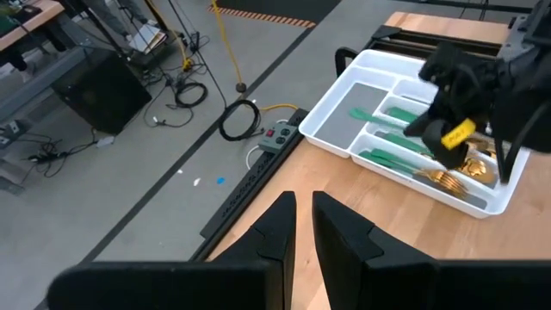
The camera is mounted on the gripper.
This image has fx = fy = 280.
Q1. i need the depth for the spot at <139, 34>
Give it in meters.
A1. 2.72 meters.

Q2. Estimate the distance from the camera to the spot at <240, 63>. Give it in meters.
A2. 2.40 meters.

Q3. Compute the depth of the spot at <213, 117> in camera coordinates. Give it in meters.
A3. 2.08 meters.

